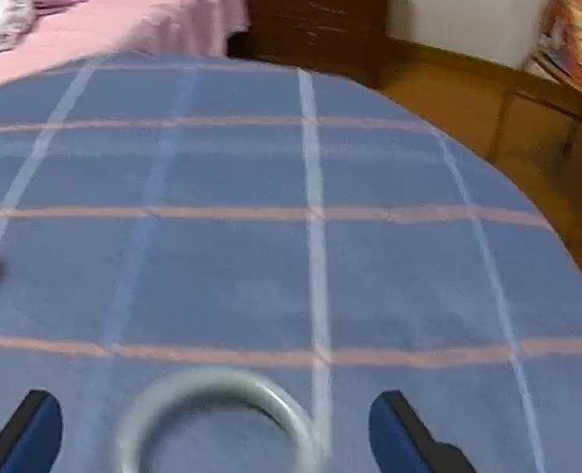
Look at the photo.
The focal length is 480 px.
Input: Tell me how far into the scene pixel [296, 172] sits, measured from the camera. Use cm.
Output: 28.4 centimetres
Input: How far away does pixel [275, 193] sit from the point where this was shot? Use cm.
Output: 26.9 centimetres
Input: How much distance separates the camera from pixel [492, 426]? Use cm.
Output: 17.3 centimetres
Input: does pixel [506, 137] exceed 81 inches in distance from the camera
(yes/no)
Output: no
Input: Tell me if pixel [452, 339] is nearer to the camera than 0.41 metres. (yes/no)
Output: yes
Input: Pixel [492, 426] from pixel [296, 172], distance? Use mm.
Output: 179 millimetres
